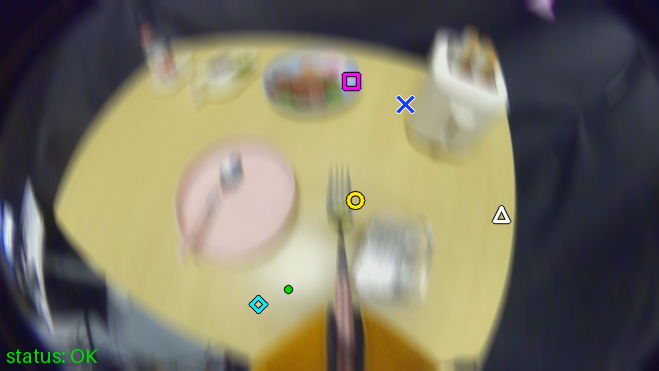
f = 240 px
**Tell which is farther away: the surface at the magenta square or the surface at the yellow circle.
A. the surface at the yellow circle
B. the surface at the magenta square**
B

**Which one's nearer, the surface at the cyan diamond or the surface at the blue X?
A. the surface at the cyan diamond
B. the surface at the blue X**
A

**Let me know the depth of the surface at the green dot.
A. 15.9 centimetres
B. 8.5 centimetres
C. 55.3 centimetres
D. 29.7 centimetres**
D

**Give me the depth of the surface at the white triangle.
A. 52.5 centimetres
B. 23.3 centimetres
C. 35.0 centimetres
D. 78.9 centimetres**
C

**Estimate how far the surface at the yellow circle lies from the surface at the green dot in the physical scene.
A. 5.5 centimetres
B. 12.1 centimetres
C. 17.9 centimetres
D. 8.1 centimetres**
C

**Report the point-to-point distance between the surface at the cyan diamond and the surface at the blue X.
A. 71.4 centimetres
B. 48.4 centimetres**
B

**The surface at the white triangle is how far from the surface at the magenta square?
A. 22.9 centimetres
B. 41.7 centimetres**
B

